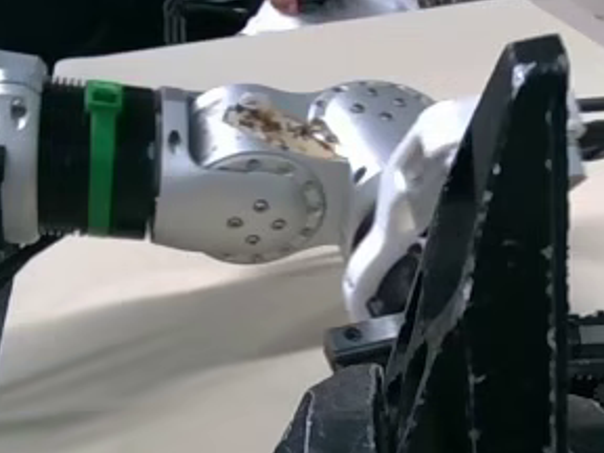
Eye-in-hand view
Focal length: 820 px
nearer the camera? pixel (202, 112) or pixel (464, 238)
Pixel (464, 238)
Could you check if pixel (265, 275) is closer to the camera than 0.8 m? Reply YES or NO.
YES
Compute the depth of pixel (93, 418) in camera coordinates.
Approximately 0.304 m
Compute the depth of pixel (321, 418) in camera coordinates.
Approximately 0.075 m
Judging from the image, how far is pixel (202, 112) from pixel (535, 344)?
Approximately 0.249 m
